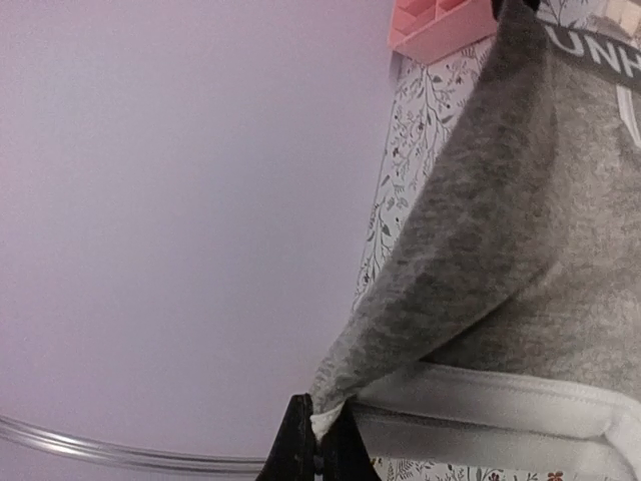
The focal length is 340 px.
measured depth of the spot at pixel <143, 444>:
491mm.
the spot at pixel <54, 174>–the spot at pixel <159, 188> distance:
183mm.
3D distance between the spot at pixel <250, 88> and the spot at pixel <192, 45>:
130mm.
